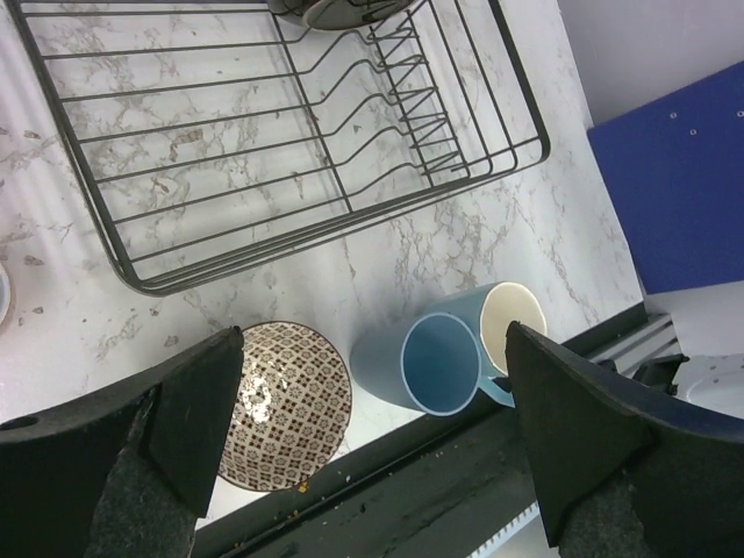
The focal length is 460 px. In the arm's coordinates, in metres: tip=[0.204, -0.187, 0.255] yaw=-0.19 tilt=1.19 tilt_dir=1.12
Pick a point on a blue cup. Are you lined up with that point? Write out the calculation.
Blue cup: at (420, 365)
Spot straight below the gripper: (205, 366)
Gap right in the image ≈ 0.179 m
Gap up in the image ≈ 0.005 m
Image right, in the arm's axes = (cos(yaw), sin(yaw)) = (cos(-0.19), sin(-0.19)) = (0.982, -0.189)
Image up, in the arm's axes = (-sin(yaw), cos(yaw)) = (0.189, 0.982)
Move = gap right * image right + gap up * image up = 0.179 * (0.982, -0.189) + 0.005 * (0.189, 0.982) = (0.177, -0.029) m
Goal = tip + move = (0.204, -0.187) + (0.177, -0.029) = (0.381, -0.216) m
Distance to move = sqrt(0.177^2 + (-0.029)^2) = 0.179 m
Lined up (within 0.02 m)? 0.179 >= 0.02, so no
